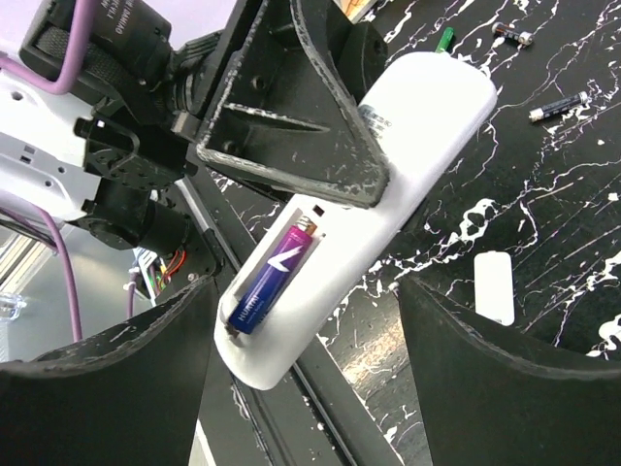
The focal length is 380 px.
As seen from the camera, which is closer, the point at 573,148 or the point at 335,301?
the point at 335,301

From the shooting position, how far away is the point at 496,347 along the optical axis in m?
0.079

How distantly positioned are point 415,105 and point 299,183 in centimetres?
4.8

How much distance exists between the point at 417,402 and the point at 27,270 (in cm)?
80.5

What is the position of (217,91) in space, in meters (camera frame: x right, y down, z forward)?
(-0.041, -0.061, 0.159)

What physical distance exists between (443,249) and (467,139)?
22.5cm

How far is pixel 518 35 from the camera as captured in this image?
0.362 m

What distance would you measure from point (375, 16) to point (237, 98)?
41.7cm

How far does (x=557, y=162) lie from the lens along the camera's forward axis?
0.312 meters

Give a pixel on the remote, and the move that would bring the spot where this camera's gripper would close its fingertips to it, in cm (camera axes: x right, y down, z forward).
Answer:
(398, 175), offset (3.0, -4.0, -2.3)

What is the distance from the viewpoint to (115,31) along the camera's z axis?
18.8 centimetres

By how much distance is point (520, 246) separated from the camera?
30.5 centimetres

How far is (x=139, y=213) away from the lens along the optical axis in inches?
16.91

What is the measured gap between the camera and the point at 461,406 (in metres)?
0.089

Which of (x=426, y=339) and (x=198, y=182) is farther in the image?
(x=198, y=182)

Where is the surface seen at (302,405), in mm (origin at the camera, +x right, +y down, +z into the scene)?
(-11, 157, 354)

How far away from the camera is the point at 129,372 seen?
76 mm

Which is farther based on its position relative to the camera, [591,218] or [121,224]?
[121,224]
